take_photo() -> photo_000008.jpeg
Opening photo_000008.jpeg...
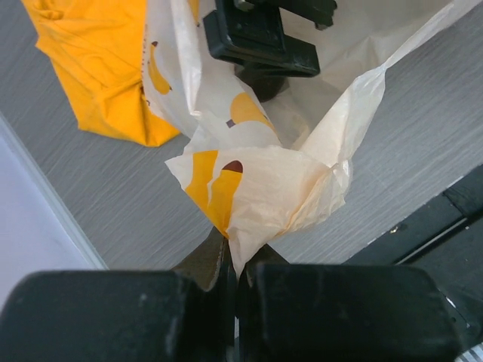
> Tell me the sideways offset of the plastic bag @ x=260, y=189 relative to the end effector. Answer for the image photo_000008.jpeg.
1.0 centimeters to the right.
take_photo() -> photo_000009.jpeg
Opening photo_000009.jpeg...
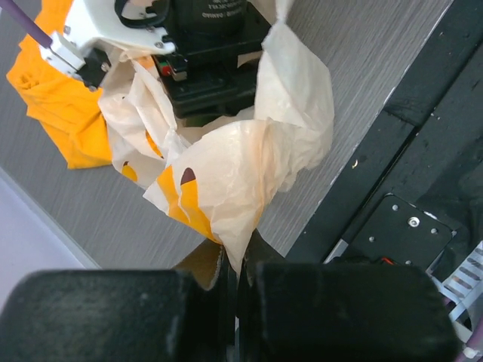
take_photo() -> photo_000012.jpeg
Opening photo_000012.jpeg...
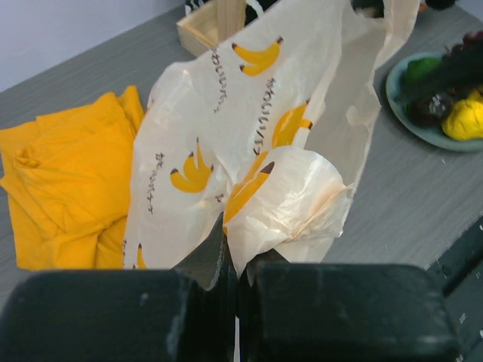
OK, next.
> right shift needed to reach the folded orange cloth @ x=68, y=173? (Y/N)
N.
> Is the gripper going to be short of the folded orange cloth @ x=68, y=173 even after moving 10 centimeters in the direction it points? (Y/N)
Y.
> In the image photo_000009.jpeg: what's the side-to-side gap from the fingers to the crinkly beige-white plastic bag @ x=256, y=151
0.8 centimeters to the right.
